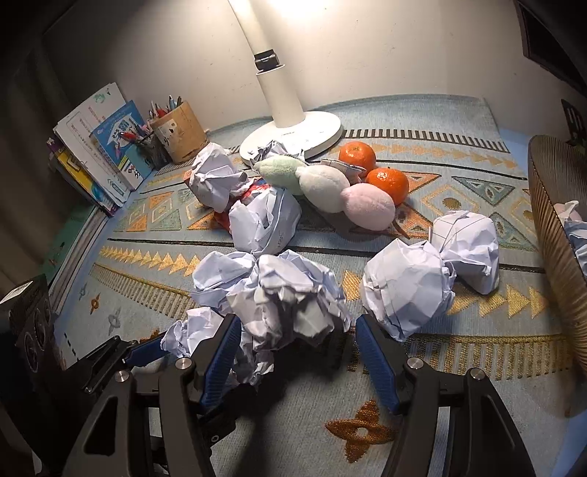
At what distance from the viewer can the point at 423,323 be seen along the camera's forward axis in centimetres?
10.4

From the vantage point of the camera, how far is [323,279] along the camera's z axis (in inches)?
5.08

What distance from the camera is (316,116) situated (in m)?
0.308

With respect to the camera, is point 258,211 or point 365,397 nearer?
point 365,397

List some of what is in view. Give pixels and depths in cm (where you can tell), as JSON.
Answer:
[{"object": "gold ribbed bin", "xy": [558, 257]}, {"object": "plush toy", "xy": [330, 187], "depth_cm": 14.8}]

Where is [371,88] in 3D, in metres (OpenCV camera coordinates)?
(0.125, -0.283, 0.278)

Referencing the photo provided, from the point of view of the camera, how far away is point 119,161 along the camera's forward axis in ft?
1.285

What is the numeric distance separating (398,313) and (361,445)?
0.281 ft

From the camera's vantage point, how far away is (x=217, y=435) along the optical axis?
8.9cm

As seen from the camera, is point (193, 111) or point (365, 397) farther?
point (193, 111)

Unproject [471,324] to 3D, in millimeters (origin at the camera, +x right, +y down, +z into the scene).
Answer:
(120, 44, 115)

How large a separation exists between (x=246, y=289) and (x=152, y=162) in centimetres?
58.9

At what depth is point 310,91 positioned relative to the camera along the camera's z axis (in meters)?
0.315

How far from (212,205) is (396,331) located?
0.192 meters

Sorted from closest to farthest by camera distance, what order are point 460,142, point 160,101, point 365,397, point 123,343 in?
1. point 365,397
2. point 123,343
3. point 460,142
4. point 160,101

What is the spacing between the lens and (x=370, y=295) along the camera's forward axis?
0.129 meters

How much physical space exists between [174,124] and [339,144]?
0.332 metres

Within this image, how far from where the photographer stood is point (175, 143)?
37.4 centimetres
